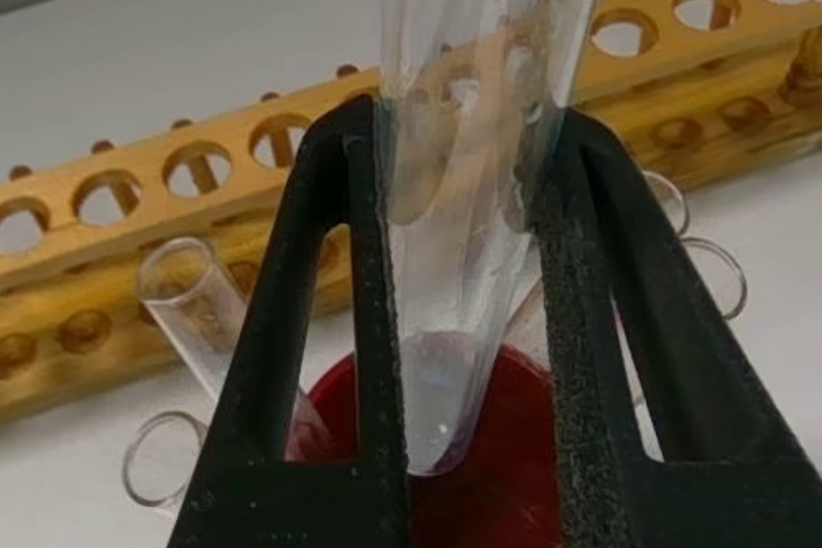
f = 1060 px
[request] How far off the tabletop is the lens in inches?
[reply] 14.0
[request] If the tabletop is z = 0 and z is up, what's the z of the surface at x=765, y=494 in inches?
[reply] 10.9
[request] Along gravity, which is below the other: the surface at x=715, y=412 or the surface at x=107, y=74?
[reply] surface at x=107, y=74
